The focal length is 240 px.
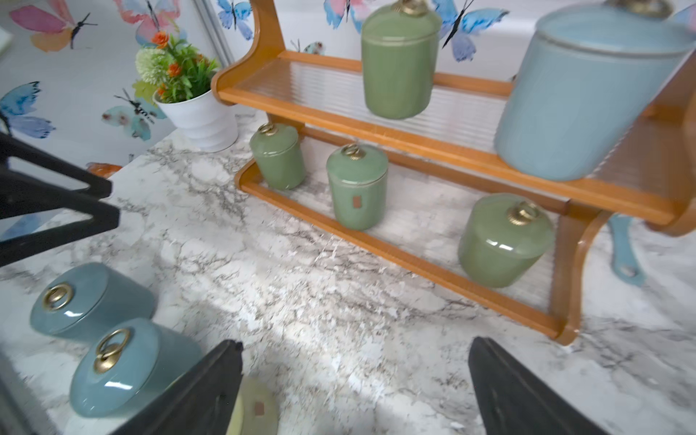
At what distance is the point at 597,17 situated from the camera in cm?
14.6

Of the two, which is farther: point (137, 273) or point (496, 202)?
point (137, 273)

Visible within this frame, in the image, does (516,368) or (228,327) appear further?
(228,327)

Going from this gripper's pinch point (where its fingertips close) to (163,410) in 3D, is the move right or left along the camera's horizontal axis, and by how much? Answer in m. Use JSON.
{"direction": "left", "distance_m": 0.049}

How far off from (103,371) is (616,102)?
1.385ft

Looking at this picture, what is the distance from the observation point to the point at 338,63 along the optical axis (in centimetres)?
35.6

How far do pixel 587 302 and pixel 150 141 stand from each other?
2.955 feet

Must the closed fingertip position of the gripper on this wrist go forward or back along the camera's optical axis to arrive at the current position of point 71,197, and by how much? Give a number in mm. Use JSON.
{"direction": "forward", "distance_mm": 53}

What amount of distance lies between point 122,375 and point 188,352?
0.198ft

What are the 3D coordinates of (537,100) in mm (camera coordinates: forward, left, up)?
(170, -131, 75)

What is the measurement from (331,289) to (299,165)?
0.620 ft

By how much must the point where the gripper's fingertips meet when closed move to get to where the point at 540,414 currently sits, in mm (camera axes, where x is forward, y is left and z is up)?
(-36, -46, 5)

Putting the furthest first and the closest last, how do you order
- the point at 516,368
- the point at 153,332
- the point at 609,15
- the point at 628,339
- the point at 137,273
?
the point at 137,273
the point at 628,339
the point at 153,332
the point at 609,15
the point at 516,368

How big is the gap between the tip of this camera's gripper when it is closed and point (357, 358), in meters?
0.200

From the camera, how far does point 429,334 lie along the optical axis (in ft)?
0.914

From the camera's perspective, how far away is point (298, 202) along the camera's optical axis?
40.6 cm

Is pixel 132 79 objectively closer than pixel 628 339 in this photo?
No

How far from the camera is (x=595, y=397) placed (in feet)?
0.762

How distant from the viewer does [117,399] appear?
202 millimetres

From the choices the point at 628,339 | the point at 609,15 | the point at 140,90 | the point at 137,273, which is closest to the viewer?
the point at 609,15

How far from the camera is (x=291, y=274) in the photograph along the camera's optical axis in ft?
1.112

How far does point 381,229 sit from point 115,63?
2.191 feet

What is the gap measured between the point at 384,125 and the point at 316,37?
44.2 cm

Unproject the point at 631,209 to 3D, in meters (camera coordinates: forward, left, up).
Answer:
(0.174, -0.202, 0.004)

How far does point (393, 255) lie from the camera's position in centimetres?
31.5

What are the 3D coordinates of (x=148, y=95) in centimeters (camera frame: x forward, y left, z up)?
(49.7, 41.2, 23.0)

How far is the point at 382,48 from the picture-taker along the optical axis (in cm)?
21.5
